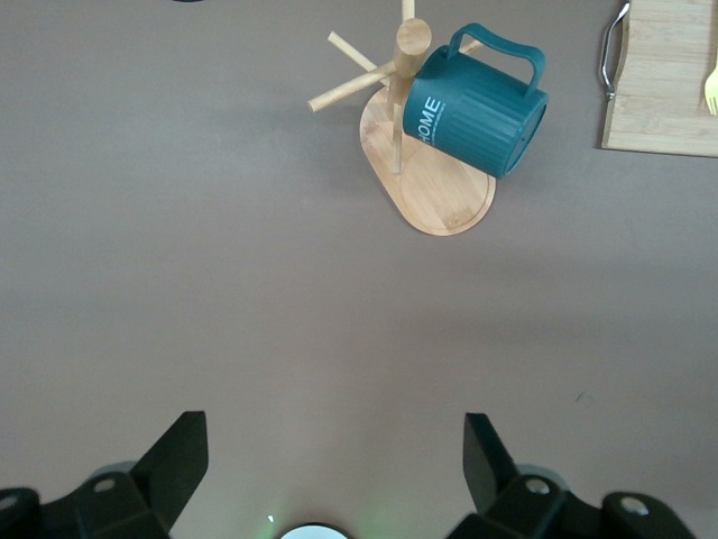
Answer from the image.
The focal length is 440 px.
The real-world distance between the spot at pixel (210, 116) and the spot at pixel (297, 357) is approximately 361 mm.
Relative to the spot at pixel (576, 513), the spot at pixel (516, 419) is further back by 555 mm.
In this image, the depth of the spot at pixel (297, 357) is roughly 647 mm.
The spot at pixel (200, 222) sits 614 mm from the camera.
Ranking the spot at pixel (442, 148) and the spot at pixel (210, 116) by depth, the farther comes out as the spot at pixel (210, 116).
